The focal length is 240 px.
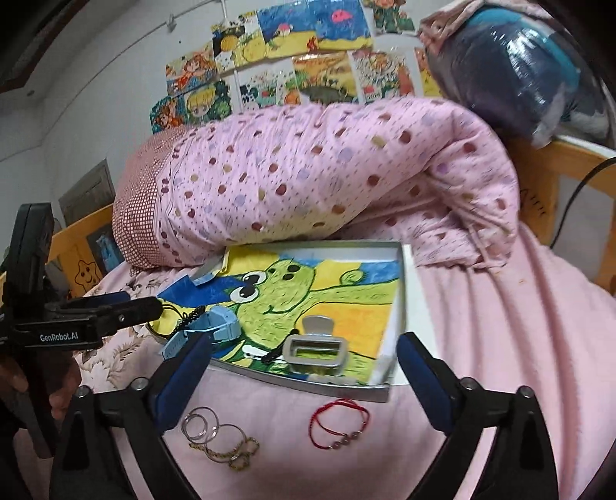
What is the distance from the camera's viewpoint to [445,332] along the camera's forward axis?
0.718 feet

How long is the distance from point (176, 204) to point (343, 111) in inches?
14.41

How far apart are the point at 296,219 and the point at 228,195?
13.3 centimetres

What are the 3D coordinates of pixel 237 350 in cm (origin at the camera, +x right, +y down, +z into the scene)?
(-8.4, 10.4, 27.6)

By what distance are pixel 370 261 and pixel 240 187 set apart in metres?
0.25

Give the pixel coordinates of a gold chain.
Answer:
(231, 454)

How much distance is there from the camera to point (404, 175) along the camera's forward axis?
30.4 cm

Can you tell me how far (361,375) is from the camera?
0.21m

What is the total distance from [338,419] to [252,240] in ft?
1.08

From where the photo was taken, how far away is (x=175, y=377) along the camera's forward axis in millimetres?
71

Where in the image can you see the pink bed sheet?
(501, 346)

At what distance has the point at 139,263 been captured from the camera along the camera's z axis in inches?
20.02

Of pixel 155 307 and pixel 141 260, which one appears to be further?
pixel 141 260

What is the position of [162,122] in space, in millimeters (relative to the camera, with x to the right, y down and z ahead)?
(-761, -781, 922)

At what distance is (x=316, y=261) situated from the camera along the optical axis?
1.342 ft

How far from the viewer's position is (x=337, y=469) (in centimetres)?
13.4

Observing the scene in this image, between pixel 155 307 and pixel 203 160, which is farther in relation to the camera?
pixel 203 160

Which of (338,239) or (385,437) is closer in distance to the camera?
(385,437)

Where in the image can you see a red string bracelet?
[339, 427]

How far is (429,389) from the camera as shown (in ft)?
0.24
